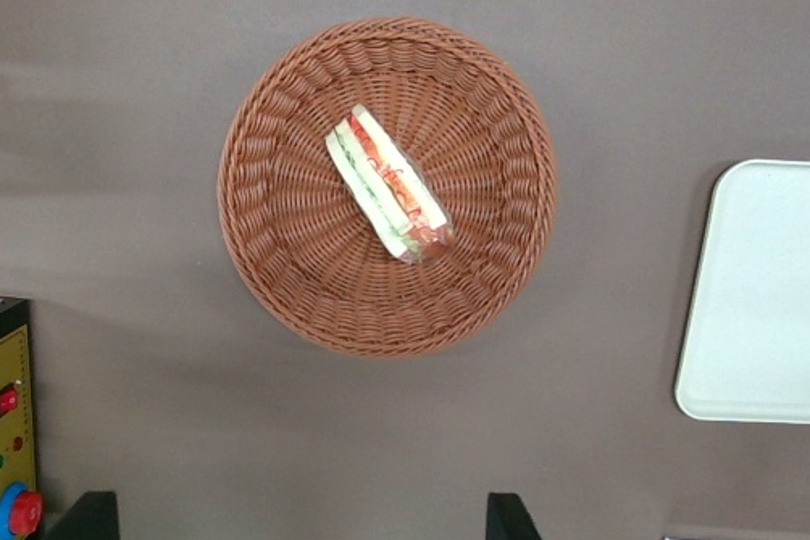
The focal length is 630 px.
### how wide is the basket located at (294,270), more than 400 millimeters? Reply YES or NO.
NO

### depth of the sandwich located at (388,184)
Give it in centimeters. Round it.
50 centimeters

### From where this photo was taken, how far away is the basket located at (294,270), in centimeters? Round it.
60 centimeters

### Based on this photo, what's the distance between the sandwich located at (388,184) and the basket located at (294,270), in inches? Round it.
6 inches

